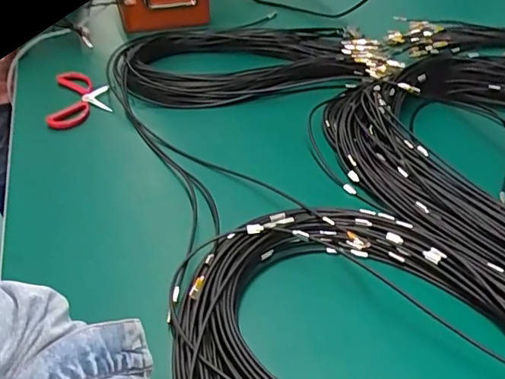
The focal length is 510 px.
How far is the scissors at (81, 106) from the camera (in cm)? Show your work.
Edges: (46, 124), (108, 86)
True span across the line of sight ≈ 11.3 cm
Span in pixels = √((108 - 46)² + (124 - 86)²) = 73 px
Distance = focal length · true span / span in pixels = 510 · 11.3 / 73 = 78.9 cm
